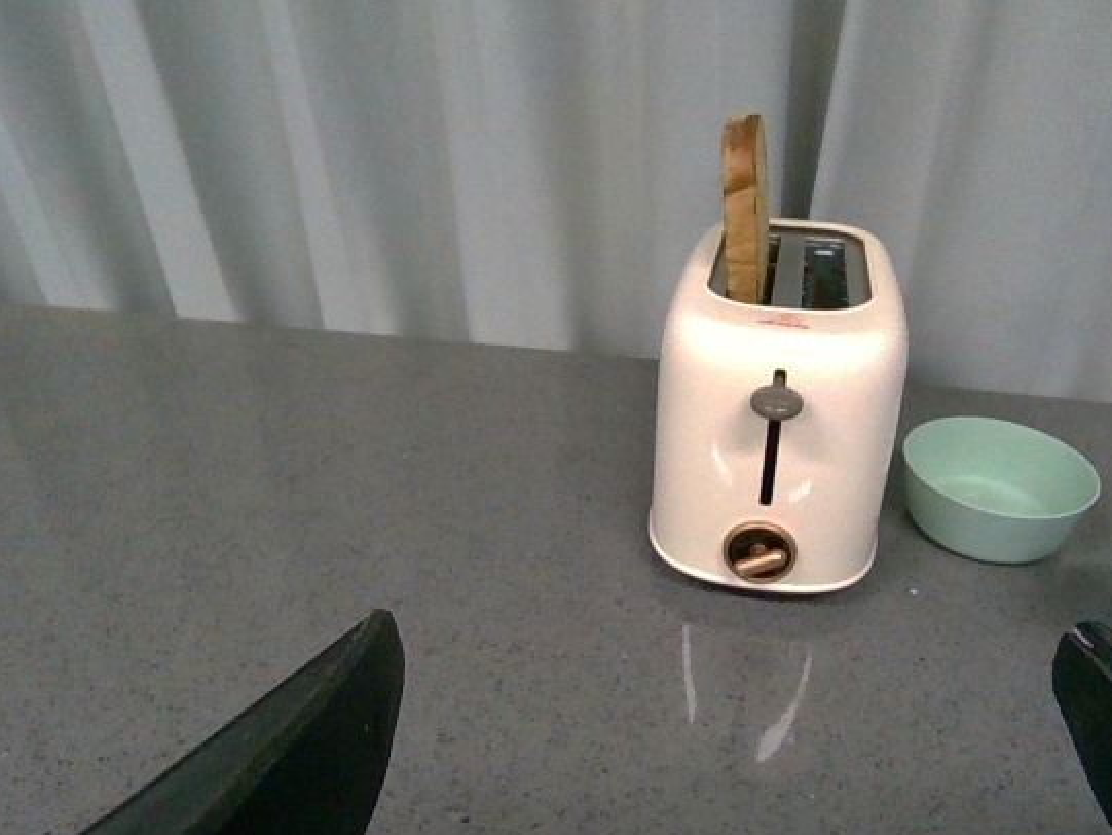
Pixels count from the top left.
**Question:** If the bowl at pixel (999, 492) were knocked straight sideways toward the closer of the photo's left and right edges, which edge would it head for, right or left?
**Answer:** right

**Question:** If the bowl at pixel (999, 492) gets towed away from the middle of the image, which side goes last, right or left?
**Answer:** left

**Question:** One statement says the toaster at pixel (780, 389) is right of the image centre; another says it is left. Which should be accepted, the second or the first?
**Answer:** the first

